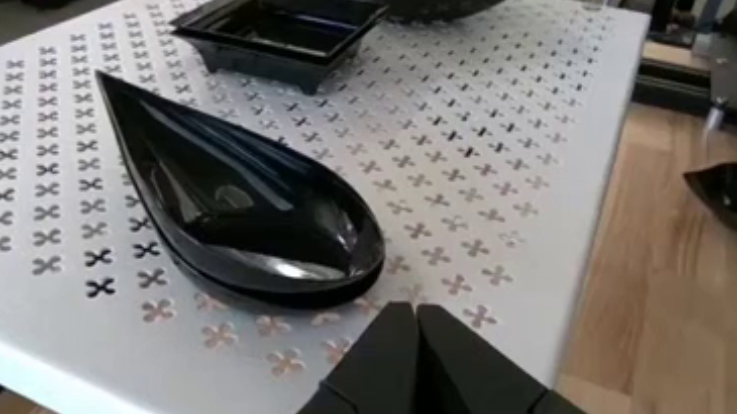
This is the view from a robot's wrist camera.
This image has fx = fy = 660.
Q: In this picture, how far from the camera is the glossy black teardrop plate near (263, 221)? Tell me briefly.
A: Maybe 16.1cm.
